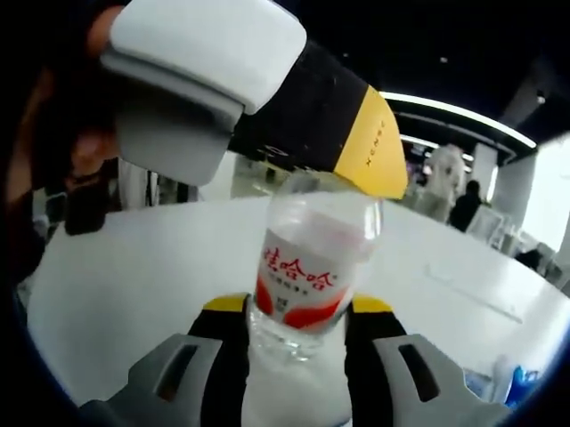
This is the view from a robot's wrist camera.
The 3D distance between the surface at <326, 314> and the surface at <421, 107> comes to 500.0 cm.
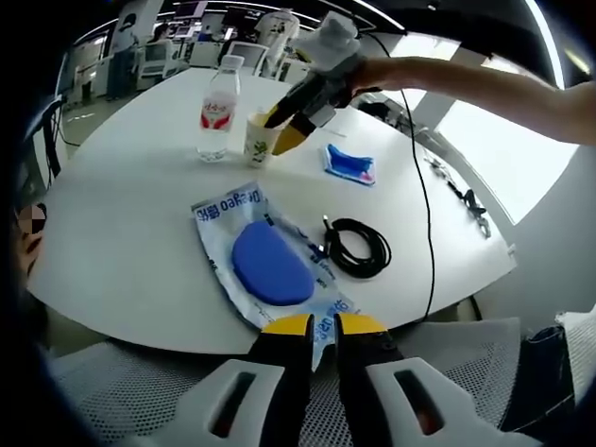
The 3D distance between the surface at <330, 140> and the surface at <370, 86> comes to 33.5 cm.
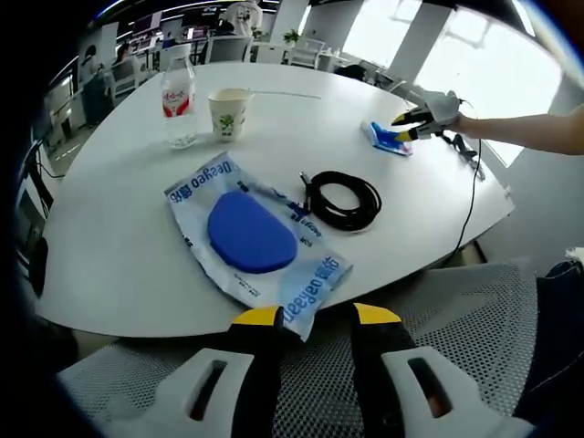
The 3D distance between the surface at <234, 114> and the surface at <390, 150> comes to 35.6 cm.
